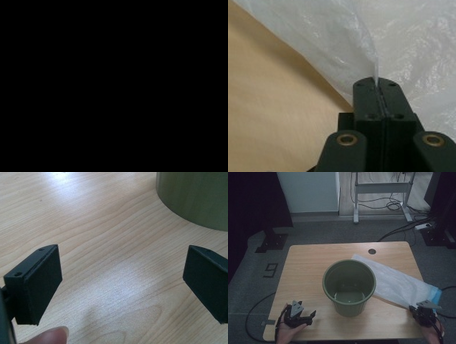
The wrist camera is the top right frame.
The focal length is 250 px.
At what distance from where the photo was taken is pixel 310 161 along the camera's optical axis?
0.355 feet

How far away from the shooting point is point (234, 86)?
0.423ft

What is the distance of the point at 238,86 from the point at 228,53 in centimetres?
2.2

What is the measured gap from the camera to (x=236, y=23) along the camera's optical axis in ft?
0.475

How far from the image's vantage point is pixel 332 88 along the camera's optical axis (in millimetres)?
113

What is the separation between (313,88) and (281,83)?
0.054 ft

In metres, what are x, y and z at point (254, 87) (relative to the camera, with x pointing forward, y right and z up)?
(0.128, -0.044, -0.001)

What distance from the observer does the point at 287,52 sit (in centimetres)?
12.7

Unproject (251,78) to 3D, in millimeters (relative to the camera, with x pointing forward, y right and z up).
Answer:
(131, -46, 4)

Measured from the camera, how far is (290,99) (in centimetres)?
12.5

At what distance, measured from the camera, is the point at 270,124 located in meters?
0.117

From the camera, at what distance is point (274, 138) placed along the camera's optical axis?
11.4 cm

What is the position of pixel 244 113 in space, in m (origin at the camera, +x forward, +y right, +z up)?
(0.121, -0.046, -0.013)

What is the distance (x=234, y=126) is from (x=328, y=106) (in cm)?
4.4

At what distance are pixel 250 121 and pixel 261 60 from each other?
0.114 ft

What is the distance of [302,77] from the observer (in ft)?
0.419
